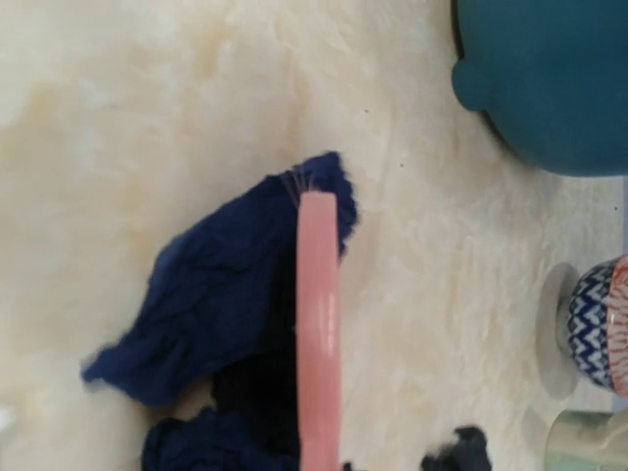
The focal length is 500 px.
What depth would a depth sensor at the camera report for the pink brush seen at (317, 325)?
108 mm

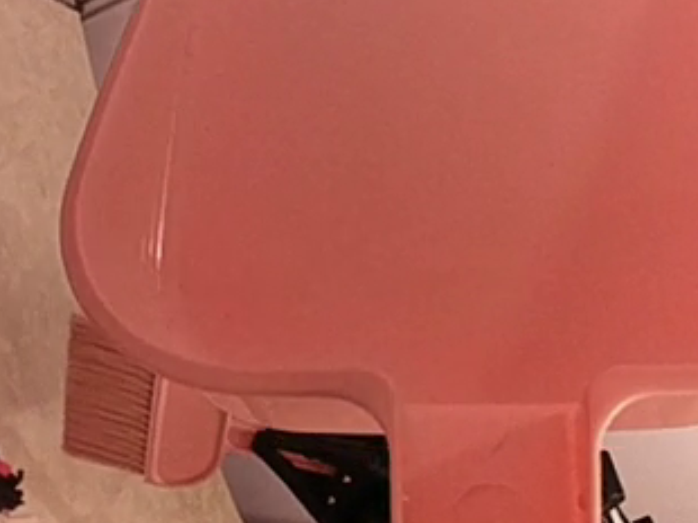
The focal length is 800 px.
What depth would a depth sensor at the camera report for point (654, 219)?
141 mm

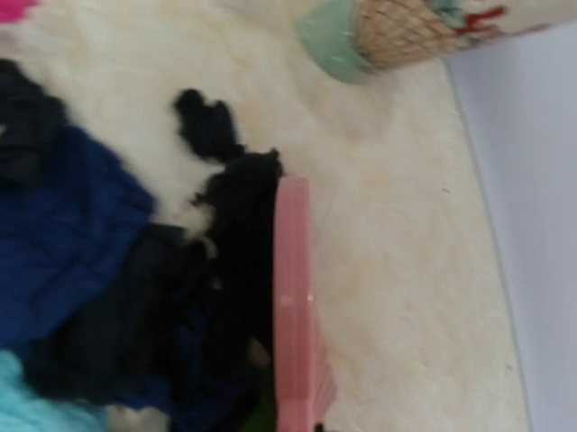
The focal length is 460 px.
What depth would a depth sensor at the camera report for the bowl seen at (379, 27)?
205 mm

